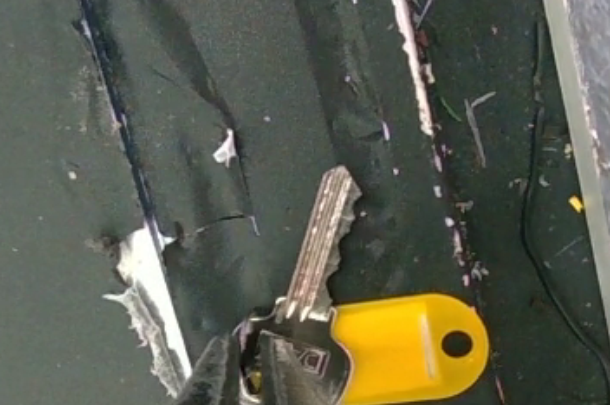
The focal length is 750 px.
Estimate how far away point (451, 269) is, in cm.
14.8
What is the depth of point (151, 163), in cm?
15.3
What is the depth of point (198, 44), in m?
0.15
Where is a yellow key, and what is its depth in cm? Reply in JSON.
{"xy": [411, 336], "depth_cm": 15.0}
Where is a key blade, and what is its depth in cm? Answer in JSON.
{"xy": [305, 302], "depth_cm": 15.1}
